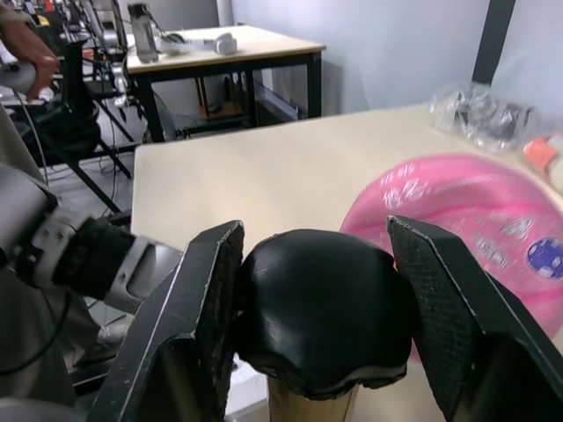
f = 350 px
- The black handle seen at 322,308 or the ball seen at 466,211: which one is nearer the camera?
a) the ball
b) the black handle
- b
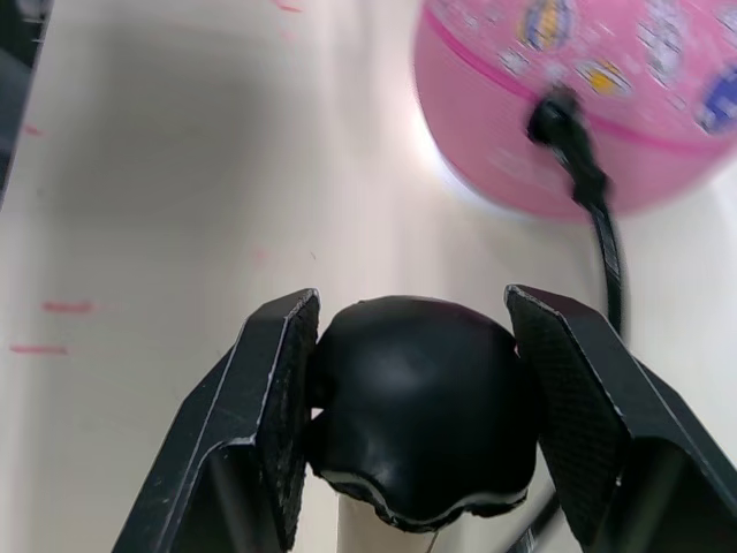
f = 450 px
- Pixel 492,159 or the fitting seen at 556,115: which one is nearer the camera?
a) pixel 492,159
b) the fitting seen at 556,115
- b
